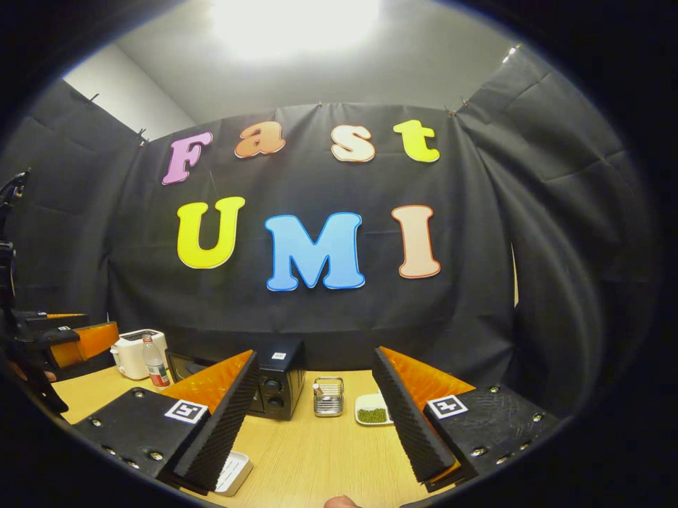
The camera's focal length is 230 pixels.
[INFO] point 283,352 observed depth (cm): 49
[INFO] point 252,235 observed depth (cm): 76
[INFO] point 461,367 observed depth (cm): 68
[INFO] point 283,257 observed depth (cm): 75
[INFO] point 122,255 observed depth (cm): 73
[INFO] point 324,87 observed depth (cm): 148
